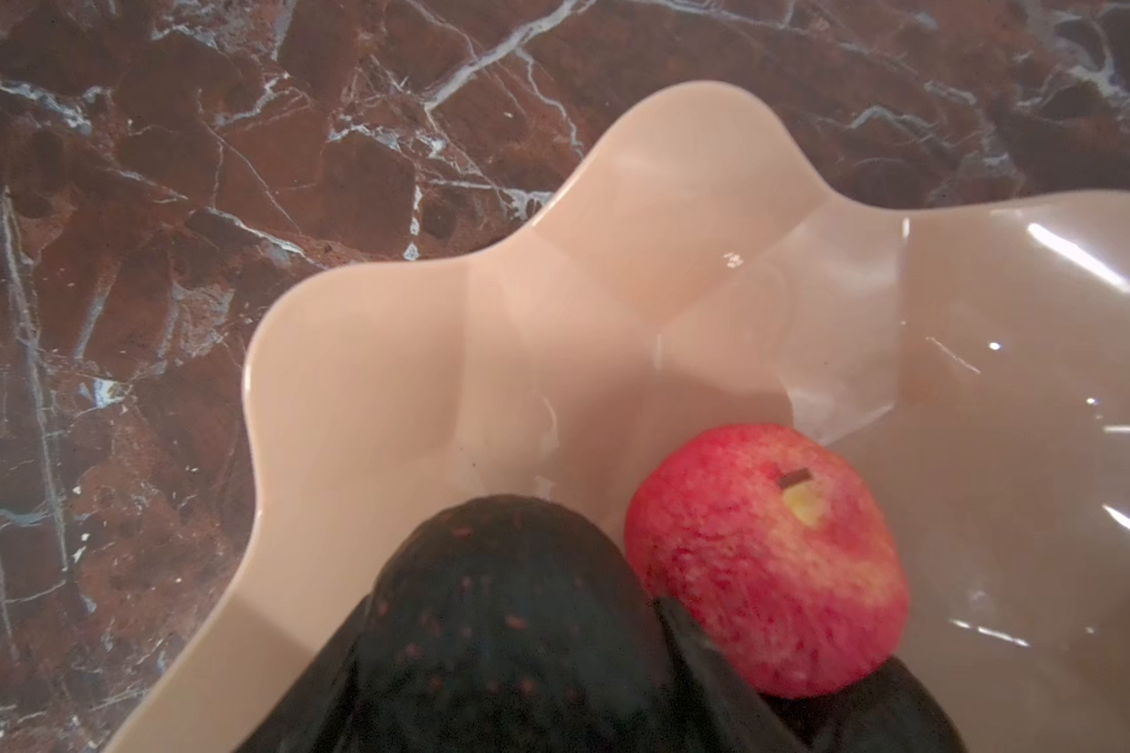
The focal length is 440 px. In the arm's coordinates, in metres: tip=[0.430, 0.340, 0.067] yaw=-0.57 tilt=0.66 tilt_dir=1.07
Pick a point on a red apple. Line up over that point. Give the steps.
Red apple: at (759, 535)
Spot straight below the gripper: (508, 615)
Gap right in the image ~ 0.054 m
Gap up in the image ~ 0.016 m
Image right, in the arm's axes = (cos(yaw), sin(yaw)) = (cos(-0.57), sin(-0.57)) = (0.842, -0.540)
Image up, in the arm's axes = (-sin(yaw), cos(yaw)) = (0.540, 0.842)
Move = gap right * image right + gap up * image up = 0.054 * (0.842, -0.540) + 0.016 * (0.540, 0.842) = (0.054, -0.016) m
Goal = tip + move = (0.430, 0.340) + (0.054, -0.016) = (0.484, 0.324) m
Distance to move = sqrt(0.054**2 + (-0.016)**2) = 0.056 m
Lined up before the move (within 0.02 m)? 0.056 >= 0.02, so no
